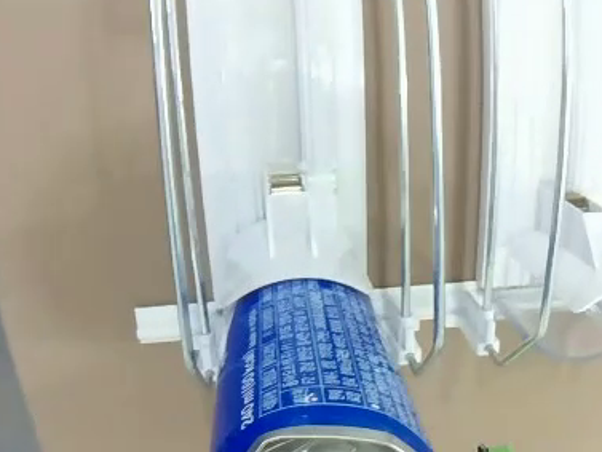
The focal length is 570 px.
Operator: What's the depth to the blue can at <316, 380>?
A: 6.2 cm B: 22.9 cm C: 11.9 cm
Robot: C: 11.9 cm
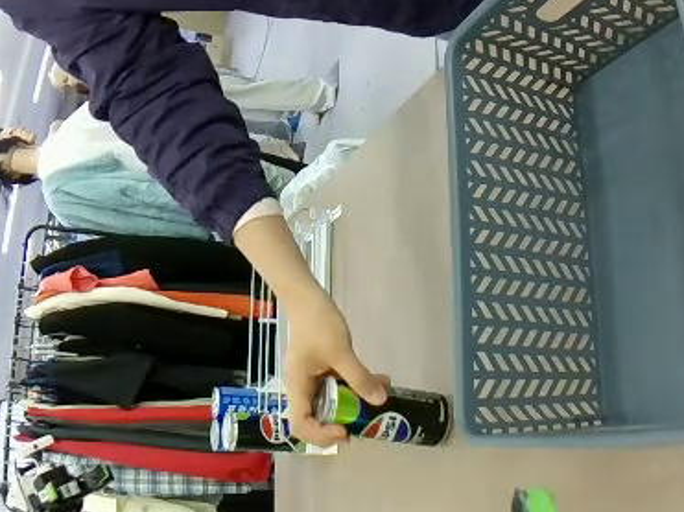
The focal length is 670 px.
Operator: What's the depth to the basket at <649, 185>?
A: 48.8 cm B: 87.6 cm
Robot: A: 48.8 cm
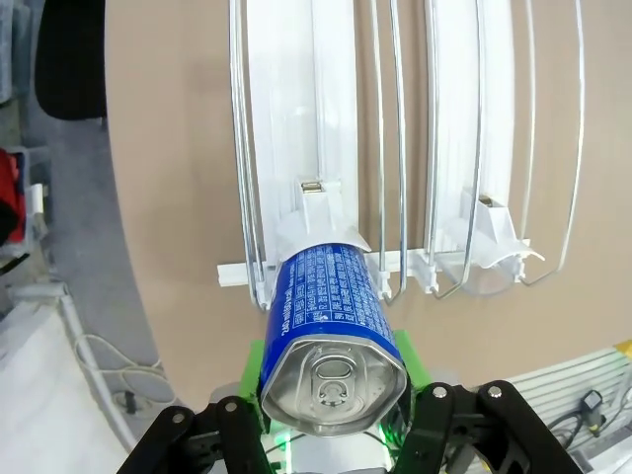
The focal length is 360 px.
Operator: What's the depth to the blue can at <331, 320>?
A: 6.2 cm B: 12.1 cm C: 3.1 cm D: 1.6 cm
Robot: B: 12.1 cm
